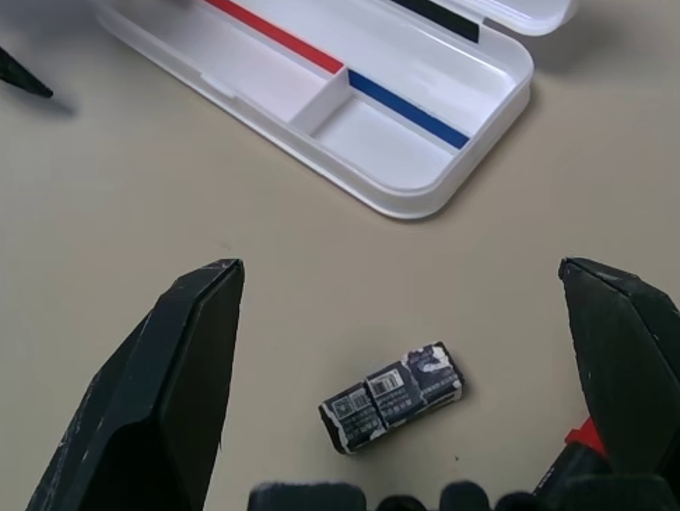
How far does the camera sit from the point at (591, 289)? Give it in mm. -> 104 millimeters
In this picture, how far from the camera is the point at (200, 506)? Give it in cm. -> 9.1 centimeters
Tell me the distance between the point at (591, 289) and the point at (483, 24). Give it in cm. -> 14.9 centimeters
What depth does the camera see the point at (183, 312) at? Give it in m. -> 0.094 meters
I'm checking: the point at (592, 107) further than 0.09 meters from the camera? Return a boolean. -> true
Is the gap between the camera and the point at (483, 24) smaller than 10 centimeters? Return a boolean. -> false
